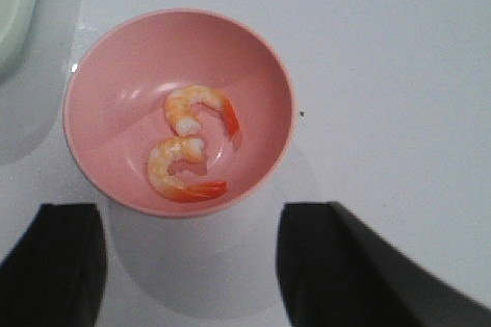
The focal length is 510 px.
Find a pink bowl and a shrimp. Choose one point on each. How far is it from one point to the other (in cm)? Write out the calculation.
Pink bowl: pixel (159, 52), depth ≈ 34.0 cm
Shrimp: pixel (176, 149), depth ≈ 33.0 cm
Gap in the image plane ≈ 6.4 cm
Depth gap = 34.0 - 33.0 = 1.0 cm
Total distance = sqrt(gap in the image plane^2 + depth gap^2) = sqrt(6.4^2 + 1.0^2) = 6.5 cm
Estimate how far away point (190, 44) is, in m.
0.338
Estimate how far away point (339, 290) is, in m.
0.084
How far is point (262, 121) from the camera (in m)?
0.318
